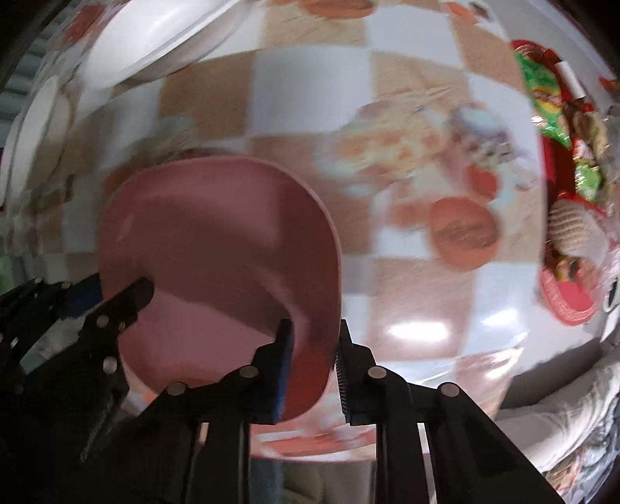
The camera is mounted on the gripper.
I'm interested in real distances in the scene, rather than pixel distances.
The Euclidean distance from the spot at (428,267) to the spot at (442,153) measures 0.070 m.
From the spot at (252,126) to the spot at (249,123) it is 0.003 m.
From the lens, the spot at (388,302) is about 0.137 m away.
The spot at (193,229) is at a depth of 0.123 m.
The distance from the camera to the spot at (442,153) is 0.115 m.
By my estimate, the spot at (359,221) is 0.129 m from the camera.
